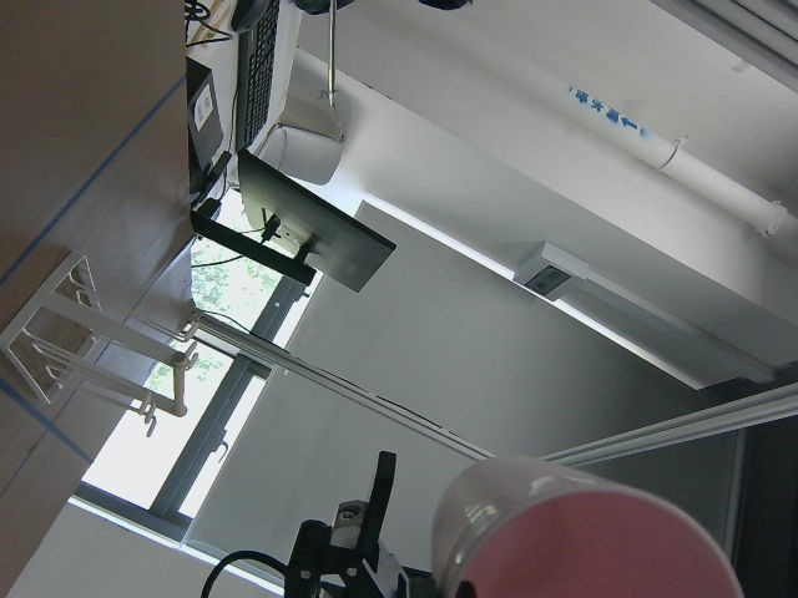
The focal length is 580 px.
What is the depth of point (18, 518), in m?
0.934
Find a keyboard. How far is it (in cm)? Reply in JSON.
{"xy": [256, 44], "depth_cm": 116.9}
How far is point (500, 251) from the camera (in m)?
2.875
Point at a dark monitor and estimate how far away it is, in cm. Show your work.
Location: (342, 248)
Endpoints: (240, 185), (375, 269)
Apparent size = √((375 − 240)² + (269 − 185)²) = 159 px
Actual size ≈ 31.3 cm
Depth = focal length × actual size / apparent size = 580 × 31.3 / 159 = 114.2 cm
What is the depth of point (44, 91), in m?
0.479
